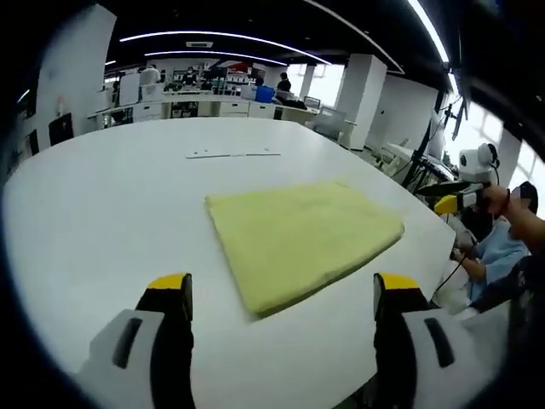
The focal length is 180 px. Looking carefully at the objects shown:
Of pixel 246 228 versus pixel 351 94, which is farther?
pixel 351 94

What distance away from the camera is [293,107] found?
8.256 ft

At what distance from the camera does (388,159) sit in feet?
8.483

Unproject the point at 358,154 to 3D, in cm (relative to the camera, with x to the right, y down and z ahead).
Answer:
(184.2, -109.2, 390.8)

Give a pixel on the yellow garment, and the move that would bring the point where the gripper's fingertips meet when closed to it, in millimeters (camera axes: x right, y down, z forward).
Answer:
(301, 239), offset (36, 10, 155)

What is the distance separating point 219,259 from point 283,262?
8.7cm

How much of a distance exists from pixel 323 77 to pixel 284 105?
3562mm

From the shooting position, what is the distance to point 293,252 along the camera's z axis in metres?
0.253

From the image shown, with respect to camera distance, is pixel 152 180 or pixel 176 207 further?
pixel 152 180

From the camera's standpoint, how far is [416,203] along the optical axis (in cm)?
51.8

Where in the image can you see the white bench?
(102, 204)

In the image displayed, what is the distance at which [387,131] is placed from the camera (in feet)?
13.036

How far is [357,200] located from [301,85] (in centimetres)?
656.1

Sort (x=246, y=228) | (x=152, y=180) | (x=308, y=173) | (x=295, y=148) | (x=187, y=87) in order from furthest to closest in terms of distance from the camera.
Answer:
(x=187, y=87)
(x=295, y=148)
(x=308, y=173)
(x=152, y=180)
(x=246, y=228)

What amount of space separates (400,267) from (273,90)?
2.729m

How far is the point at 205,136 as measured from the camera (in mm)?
613

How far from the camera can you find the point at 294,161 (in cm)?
55.7

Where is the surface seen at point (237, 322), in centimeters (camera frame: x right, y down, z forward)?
(-4.7, 13.1, 15.7)

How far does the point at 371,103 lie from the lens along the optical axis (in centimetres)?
358.1
